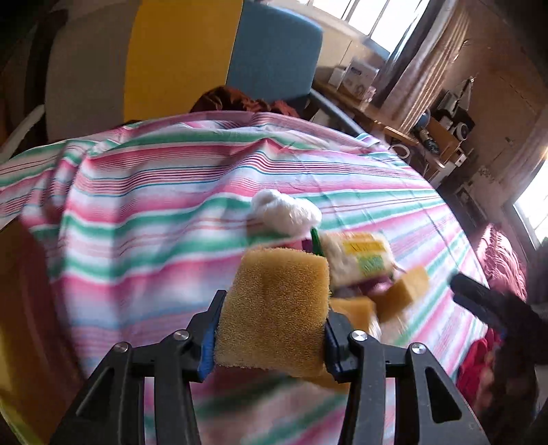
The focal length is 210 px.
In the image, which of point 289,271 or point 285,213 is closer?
point 289,271

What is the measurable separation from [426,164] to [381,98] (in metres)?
0.77

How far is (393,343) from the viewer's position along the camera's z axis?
0.20 m

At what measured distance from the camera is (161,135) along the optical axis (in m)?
0.23

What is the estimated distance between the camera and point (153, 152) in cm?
23.2

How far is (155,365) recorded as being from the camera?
5.6 cm

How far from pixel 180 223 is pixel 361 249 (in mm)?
178

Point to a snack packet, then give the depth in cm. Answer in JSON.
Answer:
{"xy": [360, 257], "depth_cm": 18.0}

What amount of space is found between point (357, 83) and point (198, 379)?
1.26 meters

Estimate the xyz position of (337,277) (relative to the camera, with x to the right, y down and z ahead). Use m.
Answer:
(0.057, 0.032, 0.167)

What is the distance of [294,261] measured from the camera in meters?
0.10

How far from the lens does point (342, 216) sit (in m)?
0.29

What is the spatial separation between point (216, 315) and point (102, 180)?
23.8cm

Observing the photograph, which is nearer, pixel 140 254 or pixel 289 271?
pixel 289 271

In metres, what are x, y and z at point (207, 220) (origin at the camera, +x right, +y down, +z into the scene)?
(-0.061, -0.018, 0.200)

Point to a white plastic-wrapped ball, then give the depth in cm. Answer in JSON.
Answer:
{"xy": [286, 212], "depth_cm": 21.4}

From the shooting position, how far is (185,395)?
4.7cm

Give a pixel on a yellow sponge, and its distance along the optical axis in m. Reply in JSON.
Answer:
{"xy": [274, 308], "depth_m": 0.087}

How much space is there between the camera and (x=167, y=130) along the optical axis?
23.4 cm

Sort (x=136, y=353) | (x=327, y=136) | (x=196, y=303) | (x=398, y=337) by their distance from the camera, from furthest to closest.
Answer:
(x=327, y=136) → (x=398, y=337) → (x=196, y=303) → (x=136, y=353)
